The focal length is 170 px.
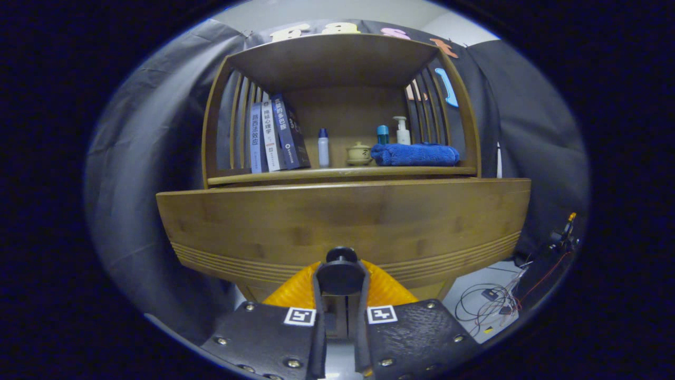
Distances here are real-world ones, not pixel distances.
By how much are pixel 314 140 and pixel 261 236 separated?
20.25 inches

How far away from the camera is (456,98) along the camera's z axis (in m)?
0.248

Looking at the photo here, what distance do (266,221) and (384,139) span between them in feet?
1.515

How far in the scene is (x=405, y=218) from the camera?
14.1 cm

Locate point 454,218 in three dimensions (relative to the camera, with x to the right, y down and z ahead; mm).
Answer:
(111, 24, 142)

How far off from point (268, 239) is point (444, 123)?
1.500 ft

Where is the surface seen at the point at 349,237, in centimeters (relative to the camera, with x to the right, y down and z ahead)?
(0.7, 4.0, 14.6)

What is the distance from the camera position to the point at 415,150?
305mm

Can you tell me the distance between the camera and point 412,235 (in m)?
0.146

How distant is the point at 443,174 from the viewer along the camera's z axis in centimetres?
27.1

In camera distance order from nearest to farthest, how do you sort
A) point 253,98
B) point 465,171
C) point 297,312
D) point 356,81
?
point 297,312 < point 465,171 < point 253,98 < point 356,81

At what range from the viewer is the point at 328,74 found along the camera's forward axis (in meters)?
0.433

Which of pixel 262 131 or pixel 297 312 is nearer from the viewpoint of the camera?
pixel 297 312

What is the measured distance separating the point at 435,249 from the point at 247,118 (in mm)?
542

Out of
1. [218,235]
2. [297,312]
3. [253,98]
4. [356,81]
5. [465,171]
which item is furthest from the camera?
[356,81]

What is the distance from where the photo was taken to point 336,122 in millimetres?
569

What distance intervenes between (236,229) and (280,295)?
9.8cm

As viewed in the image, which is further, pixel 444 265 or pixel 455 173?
pixel 455 173

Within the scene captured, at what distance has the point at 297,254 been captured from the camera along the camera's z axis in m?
0.151

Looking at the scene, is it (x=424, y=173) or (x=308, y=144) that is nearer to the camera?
(x=424, y=173)

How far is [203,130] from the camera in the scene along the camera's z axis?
233mm

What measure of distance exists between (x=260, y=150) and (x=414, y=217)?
0.444 m

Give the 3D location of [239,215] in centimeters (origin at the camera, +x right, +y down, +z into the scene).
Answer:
(-9.7, 2.0, 14.4)
